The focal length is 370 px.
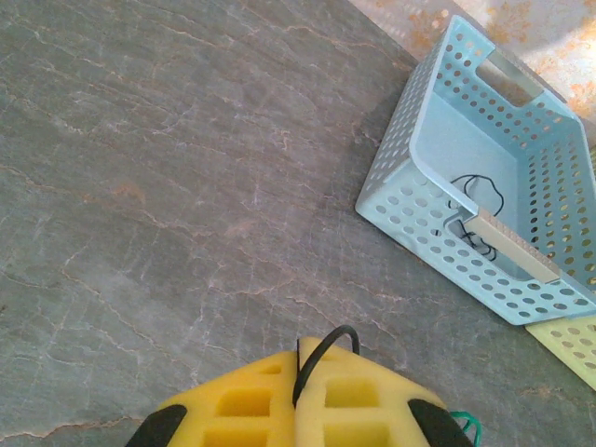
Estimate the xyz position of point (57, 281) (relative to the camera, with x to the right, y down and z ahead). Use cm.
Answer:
(-12.6, 3.1, 19.4)

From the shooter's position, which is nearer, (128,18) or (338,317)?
(338,317)

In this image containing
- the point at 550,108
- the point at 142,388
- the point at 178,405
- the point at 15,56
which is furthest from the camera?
the point at 550,108

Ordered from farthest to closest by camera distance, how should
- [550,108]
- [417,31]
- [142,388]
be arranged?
[417,31], [550,108], [142,388]

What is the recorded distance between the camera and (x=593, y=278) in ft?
1.009

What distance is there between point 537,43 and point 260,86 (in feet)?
1.167

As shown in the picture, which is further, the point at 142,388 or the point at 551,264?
the point at 551,264

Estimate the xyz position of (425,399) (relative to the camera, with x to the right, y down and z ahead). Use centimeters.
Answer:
(2.2, 3.0, 6.1)

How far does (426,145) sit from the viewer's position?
412 mm

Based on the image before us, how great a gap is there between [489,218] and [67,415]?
271 mm

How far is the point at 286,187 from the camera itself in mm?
295

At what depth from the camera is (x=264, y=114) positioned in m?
0.323

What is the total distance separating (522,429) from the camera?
0.291 meters

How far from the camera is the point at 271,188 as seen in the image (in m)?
0.288

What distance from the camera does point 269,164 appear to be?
29.9cm

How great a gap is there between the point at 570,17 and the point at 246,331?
493mm

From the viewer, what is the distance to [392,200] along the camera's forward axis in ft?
0.924

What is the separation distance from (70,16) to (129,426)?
29.1cm

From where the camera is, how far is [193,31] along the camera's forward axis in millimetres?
330

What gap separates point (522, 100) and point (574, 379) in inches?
12.58

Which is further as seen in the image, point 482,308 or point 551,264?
point 482,308

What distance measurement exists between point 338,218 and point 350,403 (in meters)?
0.241

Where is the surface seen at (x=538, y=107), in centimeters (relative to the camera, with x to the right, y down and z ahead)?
(30.3, -14.4, 44.7)
